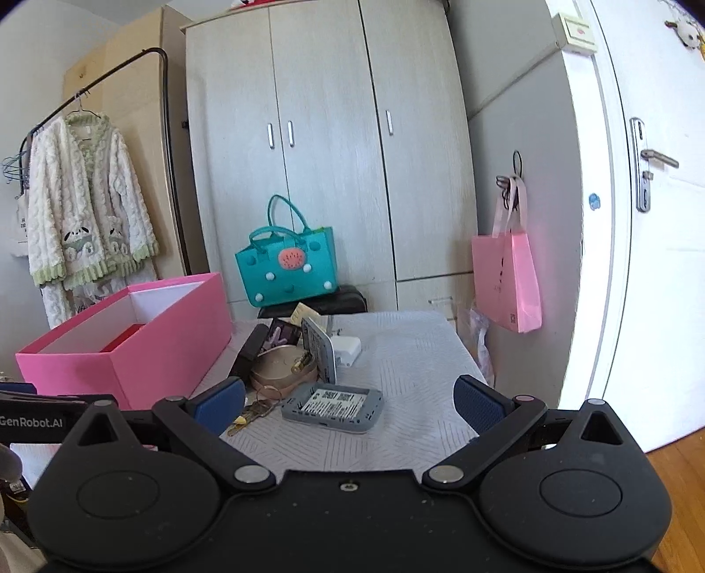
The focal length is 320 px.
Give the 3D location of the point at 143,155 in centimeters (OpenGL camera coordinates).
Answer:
(-89.0, 65.2, -111.4)

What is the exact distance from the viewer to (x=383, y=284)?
1245 mm

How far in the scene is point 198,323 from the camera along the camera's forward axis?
394 millimetres

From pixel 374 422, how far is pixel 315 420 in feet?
0.183

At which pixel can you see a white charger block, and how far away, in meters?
(348, 348), 0.402 meters

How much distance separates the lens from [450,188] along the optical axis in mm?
1139

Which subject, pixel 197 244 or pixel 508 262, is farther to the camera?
pixel 197 244

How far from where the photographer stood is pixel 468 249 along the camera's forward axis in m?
1.216

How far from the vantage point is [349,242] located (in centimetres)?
118.6

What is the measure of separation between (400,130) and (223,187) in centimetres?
68.1

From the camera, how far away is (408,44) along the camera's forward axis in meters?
0.946

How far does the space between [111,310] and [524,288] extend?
2.981 ft

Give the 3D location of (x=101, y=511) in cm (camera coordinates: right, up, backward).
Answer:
(-4.2, -3.5, -3.6)

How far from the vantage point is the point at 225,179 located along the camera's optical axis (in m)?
1.087

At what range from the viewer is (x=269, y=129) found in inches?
40.91

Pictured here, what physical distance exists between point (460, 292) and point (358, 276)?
423 mm

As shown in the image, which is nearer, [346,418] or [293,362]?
[346,418]
